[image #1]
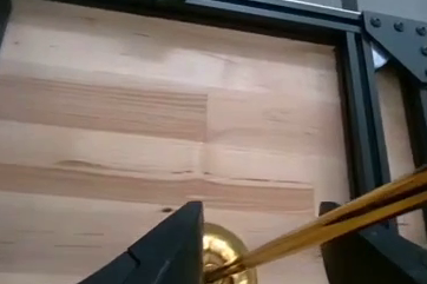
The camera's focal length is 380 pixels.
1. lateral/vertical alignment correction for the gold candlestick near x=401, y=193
2.1 cm right / 2.4 cm up
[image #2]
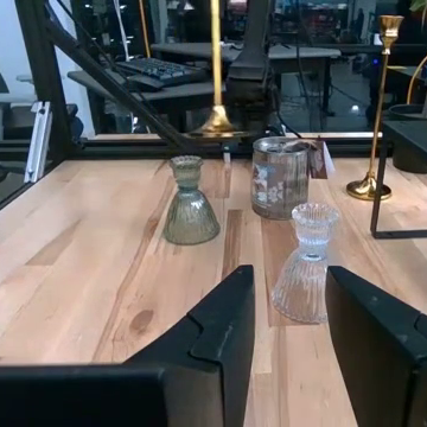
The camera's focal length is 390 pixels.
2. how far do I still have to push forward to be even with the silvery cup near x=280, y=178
around 37.5 cm
